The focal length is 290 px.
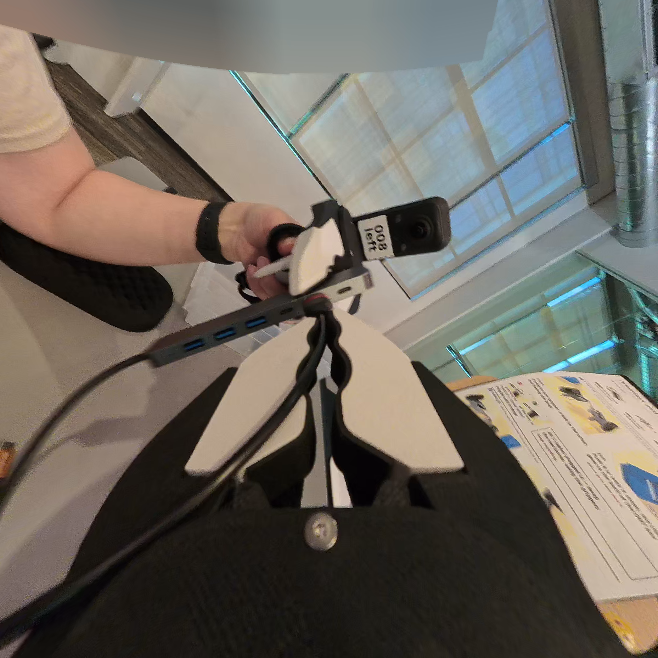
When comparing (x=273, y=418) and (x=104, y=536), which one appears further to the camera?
(x=273, y=418)

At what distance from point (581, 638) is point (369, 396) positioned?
55mm

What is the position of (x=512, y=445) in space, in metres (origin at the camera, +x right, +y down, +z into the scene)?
(0.274, 0.174, 0.427)

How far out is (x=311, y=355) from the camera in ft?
0.35

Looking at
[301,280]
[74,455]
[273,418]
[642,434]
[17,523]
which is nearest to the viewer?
[273,418]

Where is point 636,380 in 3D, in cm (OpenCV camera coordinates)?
(526.4, 88.2, 493.4)

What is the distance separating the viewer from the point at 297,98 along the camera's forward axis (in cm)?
232.3

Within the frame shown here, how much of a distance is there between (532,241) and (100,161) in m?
3.93

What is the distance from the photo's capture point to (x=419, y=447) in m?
0.07

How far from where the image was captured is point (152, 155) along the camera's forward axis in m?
2.10

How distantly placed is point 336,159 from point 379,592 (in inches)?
119.46

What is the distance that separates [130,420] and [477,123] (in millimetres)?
3319

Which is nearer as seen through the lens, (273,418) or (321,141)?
(273,418)

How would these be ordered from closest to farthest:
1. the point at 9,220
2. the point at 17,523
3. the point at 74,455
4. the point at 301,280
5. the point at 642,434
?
the point at 301,280, the point at 17,523, the point at 74,455, the point at 9,220, the point at 642,434

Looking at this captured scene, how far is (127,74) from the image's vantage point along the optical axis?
1.81 meters

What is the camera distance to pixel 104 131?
179.1 cm

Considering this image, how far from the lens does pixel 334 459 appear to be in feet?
0.26

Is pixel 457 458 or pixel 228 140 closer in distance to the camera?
pixel 457 458

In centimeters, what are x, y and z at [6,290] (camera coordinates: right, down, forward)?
(-32.8, -3.9, 28.7)

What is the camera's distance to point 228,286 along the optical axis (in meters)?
0.60

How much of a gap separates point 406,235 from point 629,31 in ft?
8.64

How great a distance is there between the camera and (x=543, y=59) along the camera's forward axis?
231.6 cm

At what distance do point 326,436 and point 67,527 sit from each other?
42.2 centimetres
